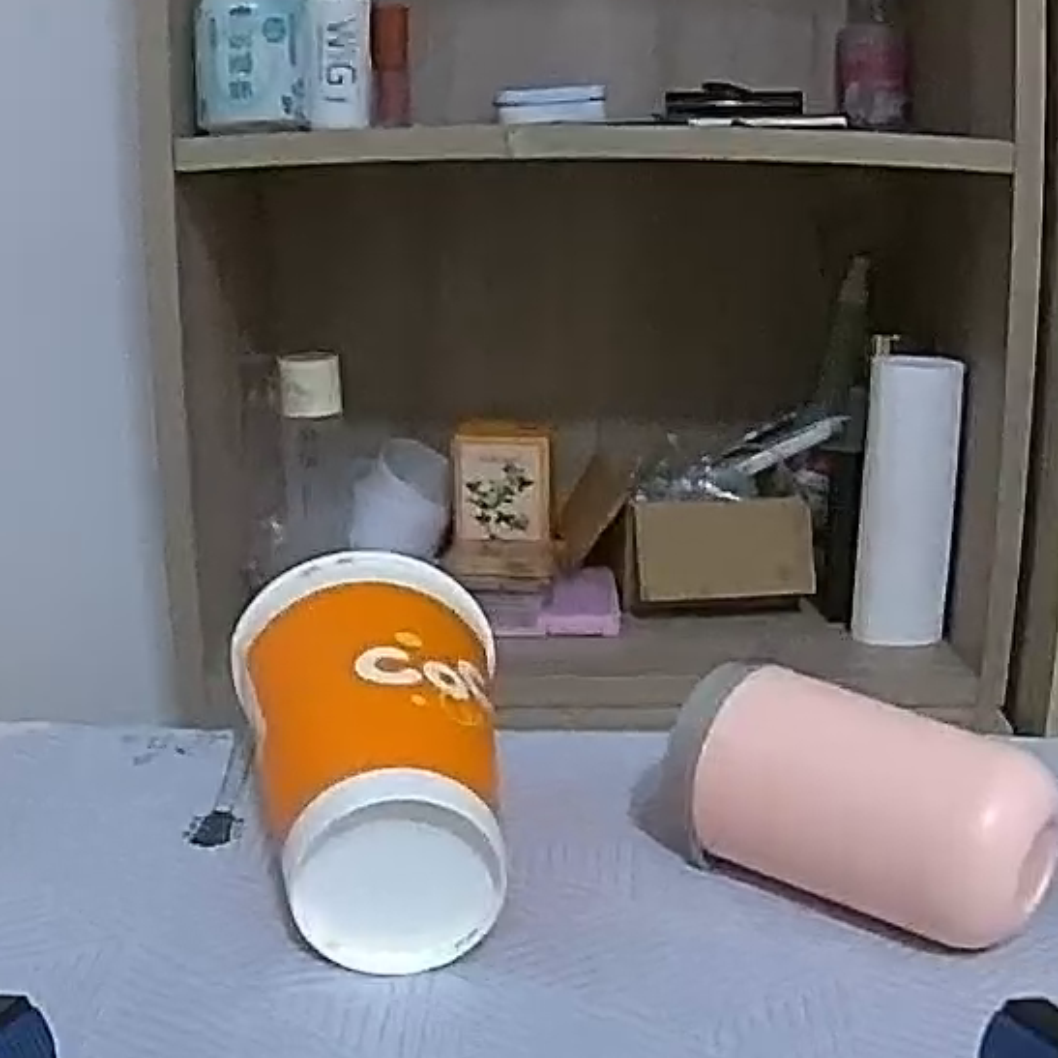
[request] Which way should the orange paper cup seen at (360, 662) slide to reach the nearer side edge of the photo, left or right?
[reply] left
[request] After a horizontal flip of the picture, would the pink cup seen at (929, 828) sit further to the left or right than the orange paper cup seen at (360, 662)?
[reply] left
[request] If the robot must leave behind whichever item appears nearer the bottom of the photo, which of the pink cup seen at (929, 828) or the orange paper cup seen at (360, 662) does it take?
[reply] the orange paper cup
